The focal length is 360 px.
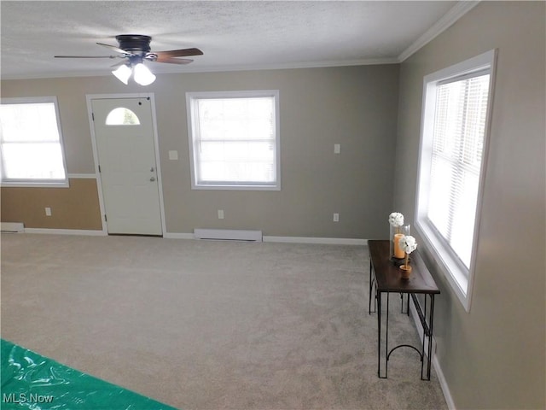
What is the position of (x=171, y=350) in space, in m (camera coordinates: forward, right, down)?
(2.79, -0.78, 1.12)

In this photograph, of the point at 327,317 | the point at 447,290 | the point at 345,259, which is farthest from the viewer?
the point at 345,259

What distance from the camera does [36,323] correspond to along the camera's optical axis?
10.4ft

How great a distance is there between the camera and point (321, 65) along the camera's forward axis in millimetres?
4395

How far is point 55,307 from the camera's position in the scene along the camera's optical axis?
3.44m

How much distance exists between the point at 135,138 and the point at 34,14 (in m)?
2.94

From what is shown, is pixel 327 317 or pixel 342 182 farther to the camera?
pixel 342 182

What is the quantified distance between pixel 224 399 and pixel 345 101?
3527 millimetres

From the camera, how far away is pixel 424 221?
10.3ft

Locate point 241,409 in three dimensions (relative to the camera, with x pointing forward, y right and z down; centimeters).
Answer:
(223, -19, 125)

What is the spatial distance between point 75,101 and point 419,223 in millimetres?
4698

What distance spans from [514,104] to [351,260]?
10.2 ft

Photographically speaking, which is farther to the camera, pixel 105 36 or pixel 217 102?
pixel 217 102

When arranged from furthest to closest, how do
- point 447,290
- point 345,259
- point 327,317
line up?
point 345,259, point 327,317, point 447,290

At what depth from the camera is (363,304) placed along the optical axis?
133 inches

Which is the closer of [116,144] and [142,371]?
[142,371]

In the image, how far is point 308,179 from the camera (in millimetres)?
4777

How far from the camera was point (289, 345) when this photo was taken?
2.81 m

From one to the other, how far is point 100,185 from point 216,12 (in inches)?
154

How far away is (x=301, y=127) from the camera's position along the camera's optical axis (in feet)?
15.2

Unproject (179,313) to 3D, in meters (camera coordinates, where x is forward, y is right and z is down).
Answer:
(3.29, -0.85, 0.98)

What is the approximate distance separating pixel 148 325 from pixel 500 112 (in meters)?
2.95

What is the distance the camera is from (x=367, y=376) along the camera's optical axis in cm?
247
